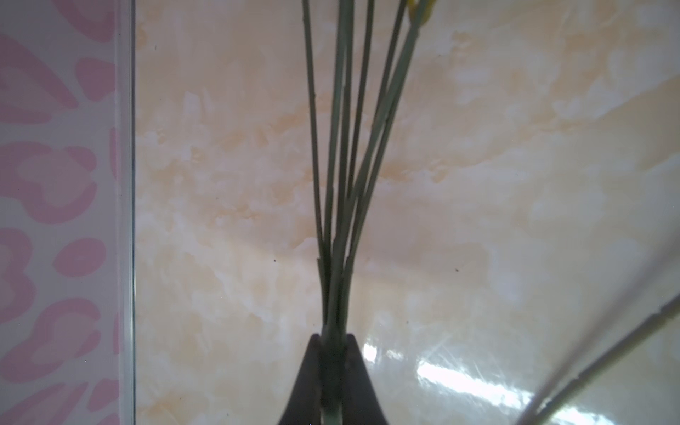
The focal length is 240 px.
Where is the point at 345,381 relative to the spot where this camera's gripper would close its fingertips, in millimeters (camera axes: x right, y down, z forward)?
(5, -4, -24)

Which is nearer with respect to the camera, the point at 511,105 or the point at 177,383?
the point at 511,105

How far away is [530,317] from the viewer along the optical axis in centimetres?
10.4

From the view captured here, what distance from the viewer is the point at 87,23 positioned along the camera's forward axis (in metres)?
0.191

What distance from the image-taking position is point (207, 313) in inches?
6.18

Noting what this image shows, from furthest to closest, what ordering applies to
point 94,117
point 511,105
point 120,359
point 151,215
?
point 120,359, point 94,117, point 151,215, point 511,105

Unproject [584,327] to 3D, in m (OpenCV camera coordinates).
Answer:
(0.106, 0.045, 0.099)

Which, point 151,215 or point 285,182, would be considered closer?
point 285,182

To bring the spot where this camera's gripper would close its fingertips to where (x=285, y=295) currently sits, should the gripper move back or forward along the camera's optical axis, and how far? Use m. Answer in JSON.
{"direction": "forward", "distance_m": 0.044}

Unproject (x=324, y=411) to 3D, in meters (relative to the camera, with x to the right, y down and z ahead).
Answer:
(-0.002, 0.062, 0.080)

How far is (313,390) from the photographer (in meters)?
0.066

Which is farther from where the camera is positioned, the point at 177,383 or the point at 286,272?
the point at 177,383

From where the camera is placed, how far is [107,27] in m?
0.203

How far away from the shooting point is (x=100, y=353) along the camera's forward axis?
0.242 metres

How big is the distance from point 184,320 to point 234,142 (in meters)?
0.120

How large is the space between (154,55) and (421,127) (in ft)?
0.539

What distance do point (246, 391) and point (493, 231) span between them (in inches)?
6.70

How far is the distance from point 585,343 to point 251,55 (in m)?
0.201

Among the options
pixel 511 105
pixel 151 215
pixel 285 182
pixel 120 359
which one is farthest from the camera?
pixel 120 359

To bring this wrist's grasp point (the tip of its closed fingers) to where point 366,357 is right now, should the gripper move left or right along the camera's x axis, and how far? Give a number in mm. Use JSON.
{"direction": "right", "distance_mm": 20}

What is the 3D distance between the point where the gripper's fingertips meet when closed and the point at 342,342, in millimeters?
11

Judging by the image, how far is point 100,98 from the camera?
207mm

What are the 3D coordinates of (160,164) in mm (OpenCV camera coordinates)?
(-110, -29, 154)

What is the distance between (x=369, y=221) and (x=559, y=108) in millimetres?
87

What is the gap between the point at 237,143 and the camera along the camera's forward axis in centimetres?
13.7

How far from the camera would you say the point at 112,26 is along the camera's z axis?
206mm
